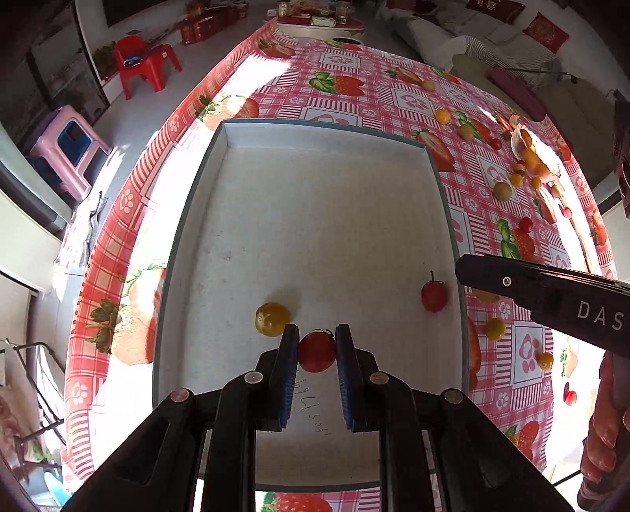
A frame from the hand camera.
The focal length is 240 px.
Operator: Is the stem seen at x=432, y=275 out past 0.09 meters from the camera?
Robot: Yes.
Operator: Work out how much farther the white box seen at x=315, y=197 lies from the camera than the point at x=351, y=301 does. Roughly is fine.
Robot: 0.03 meters.
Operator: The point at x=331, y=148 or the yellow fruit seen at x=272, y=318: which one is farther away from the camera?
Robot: The point at x=331, y=148.
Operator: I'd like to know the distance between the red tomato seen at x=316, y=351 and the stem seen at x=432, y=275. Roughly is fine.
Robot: 0.13 meters.
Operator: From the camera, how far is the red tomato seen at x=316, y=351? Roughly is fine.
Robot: 0.11 meters.
